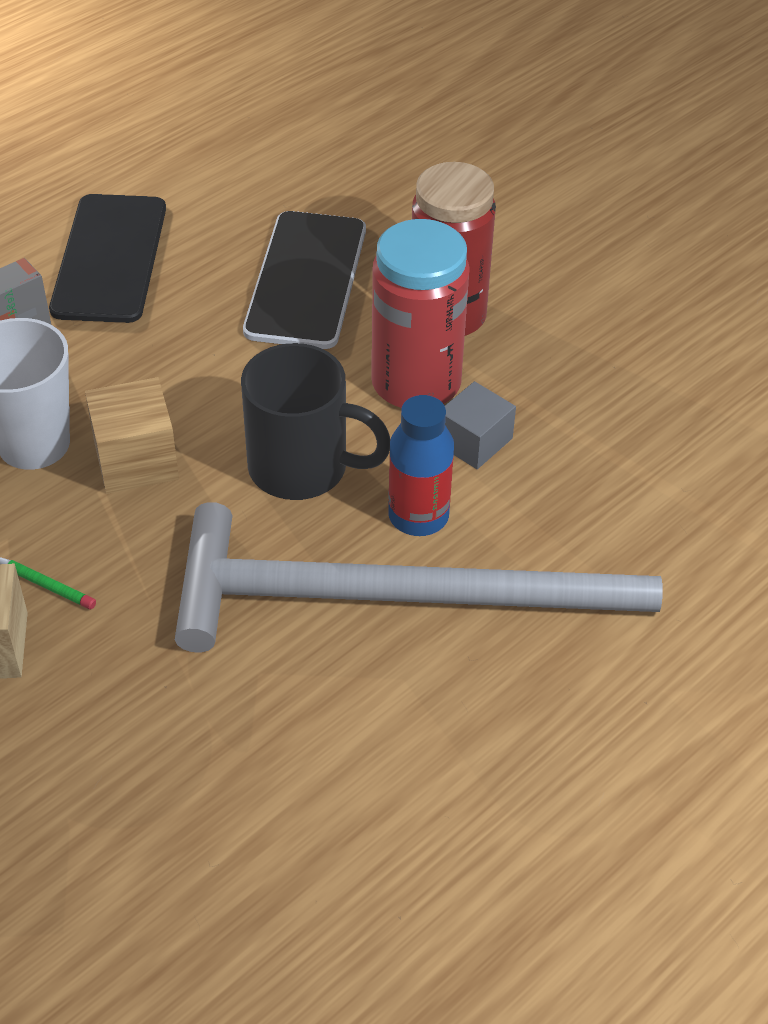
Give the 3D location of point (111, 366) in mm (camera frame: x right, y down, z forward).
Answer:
(-213, -114, 1219)

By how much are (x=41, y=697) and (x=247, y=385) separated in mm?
260

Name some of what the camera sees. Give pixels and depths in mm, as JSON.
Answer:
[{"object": "cube", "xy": [132, 435], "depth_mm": 1098}, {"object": "bottle", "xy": [420, 468], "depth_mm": 1057}]

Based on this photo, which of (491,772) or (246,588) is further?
(246,588)

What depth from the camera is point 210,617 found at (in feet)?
3.392

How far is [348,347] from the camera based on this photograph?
1.237 m

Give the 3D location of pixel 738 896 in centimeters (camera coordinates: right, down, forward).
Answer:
(21.2, 23.0, 93.2)

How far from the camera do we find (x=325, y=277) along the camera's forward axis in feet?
4.196

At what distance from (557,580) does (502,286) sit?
330 millimetres

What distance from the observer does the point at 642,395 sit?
1207 mm

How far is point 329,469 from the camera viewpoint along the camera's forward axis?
1.122 meters

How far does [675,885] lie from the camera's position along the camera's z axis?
936 mm

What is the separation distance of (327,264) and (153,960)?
0.611 m

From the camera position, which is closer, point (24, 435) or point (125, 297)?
point (24, 435)

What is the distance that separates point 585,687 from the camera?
1029 millimetres

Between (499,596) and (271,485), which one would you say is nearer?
(499,596)

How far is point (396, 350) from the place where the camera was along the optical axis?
114.4cm

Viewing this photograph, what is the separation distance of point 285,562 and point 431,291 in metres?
0.218
